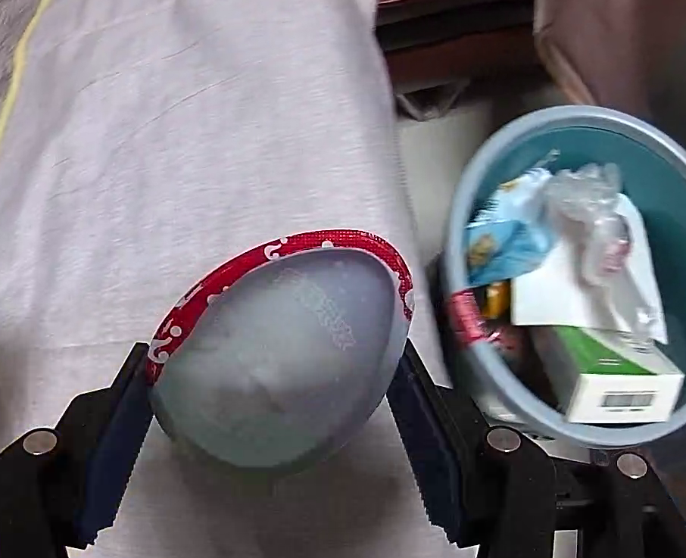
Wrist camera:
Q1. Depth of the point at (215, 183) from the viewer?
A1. 9.1 inches.

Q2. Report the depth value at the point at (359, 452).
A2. 7.2 inches.

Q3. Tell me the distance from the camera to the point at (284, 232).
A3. 8.5 inches.

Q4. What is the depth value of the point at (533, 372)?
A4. 11.2 inches.

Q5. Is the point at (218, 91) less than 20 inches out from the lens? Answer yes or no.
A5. Yes.

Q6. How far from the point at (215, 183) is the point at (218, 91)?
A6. 2.6 inches.

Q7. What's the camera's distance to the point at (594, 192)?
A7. 10.6 inches.

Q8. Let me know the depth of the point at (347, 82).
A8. 9.9 inches.

